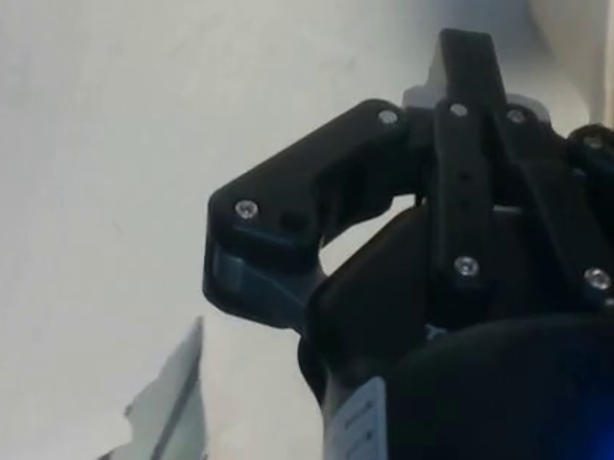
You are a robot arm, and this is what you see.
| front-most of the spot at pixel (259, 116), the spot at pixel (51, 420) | the spot at pixel (259, 116) |
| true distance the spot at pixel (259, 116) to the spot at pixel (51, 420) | 296 mm |
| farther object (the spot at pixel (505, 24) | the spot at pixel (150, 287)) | the spot at pixel (150, 287) |
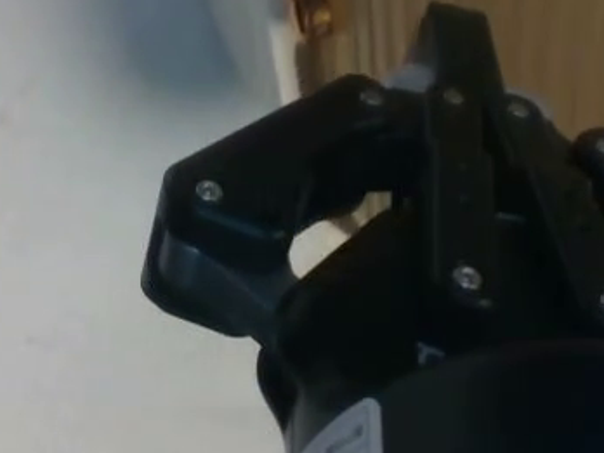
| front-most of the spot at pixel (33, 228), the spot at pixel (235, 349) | the spot at pixel (33, 228) |
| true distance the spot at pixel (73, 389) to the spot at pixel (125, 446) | 80 mm |
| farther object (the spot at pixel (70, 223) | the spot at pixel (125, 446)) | the spot at pixel (125, 446) |
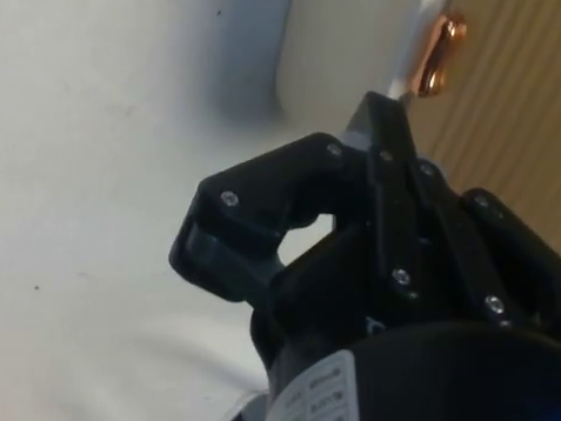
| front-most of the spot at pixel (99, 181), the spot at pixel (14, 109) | the spot at pixel (14, 109) |
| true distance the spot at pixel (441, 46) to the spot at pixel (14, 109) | 256 mm |
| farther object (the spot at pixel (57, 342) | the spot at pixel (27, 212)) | the spot at pixel (57, 342) |
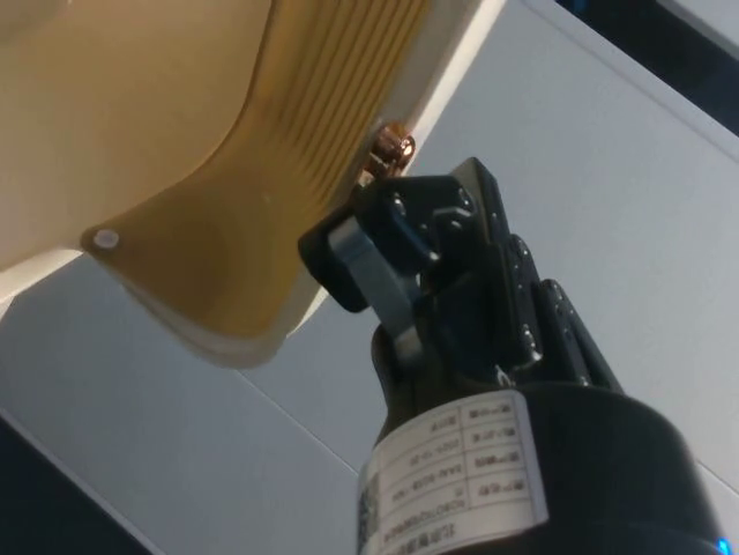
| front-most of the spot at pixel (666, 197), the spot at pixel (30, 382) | the spot at pixel (666, 197) |
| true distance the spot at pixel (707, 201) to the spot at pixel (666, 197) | 60 mm |
